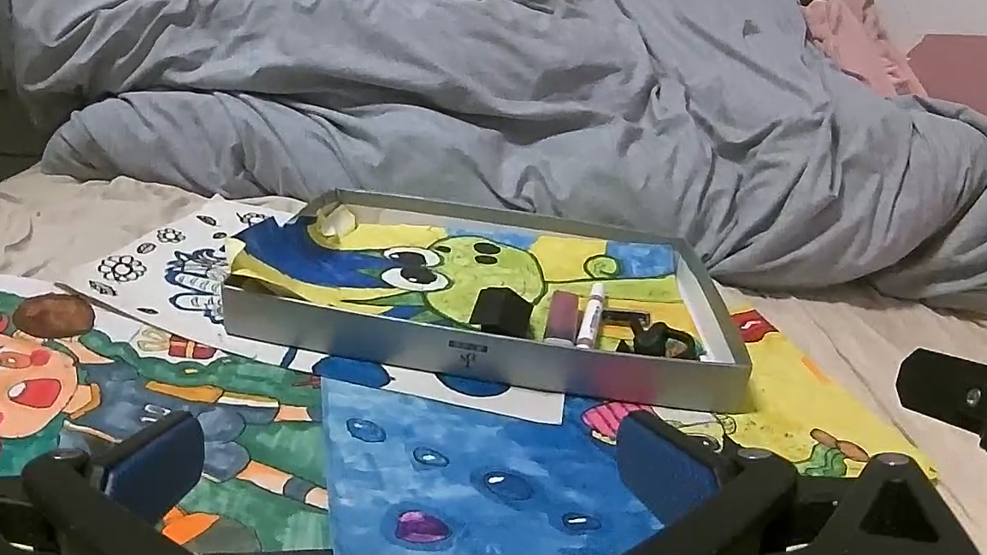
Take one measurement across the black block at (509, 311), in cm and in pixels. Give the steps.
True span ≈ 3.9 cm
Endpoints: (473, 306), (530, 315)
Span in pixels = √((530 − 473)² + (315 − 306)²) = 58 px
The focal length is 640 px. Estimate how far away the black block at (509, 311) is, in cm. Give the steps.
Distance = focal length × true span / span in pixels = 640 × 3.9 / 58 = 43.0 cm
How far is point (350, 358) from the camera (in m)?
0.41
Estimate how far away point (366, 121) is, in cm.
65.8
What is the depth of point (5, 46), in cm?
77.4
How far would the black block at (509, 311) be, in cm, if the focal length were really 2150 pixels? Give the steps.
Distance = focal length × true span / span in pixels = 2150 × 3.9 / 58 = 144.6 cm
